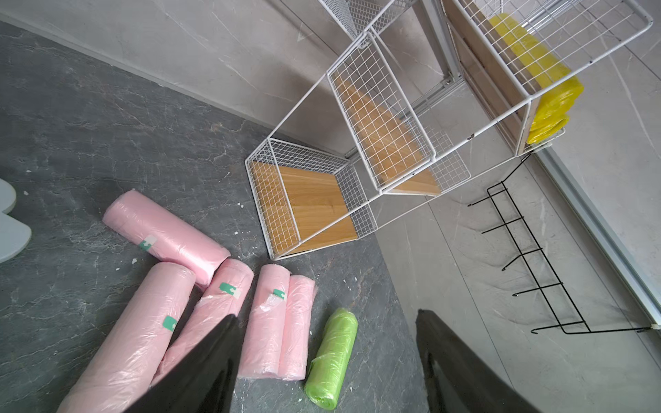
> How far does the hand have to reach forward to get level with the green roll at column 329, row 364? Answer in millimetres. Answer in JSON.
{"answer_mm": 146}
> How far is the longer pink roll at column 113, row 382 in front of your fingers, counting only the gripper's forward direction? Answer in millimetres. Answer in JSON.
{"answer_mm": 44}
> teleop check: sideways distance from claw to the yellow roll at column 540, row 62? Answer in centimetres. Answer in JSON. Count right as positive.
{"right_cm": 19.0}
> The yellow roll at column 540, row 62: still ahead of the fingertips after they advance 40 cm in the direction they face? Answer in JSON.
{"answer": false}
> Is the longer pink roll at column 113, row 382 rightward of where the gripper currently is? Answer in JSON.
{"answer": false}
